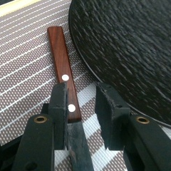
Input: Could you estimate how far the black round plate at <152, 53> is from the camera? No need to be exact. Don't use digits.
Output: sixteen centimetres
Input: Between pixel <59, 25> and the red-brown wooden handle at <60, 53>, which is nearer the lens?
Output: the red-brown wooden handle at <60, 53>
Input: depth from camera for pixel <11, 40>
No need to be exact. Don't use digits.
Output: fifteen centimetres
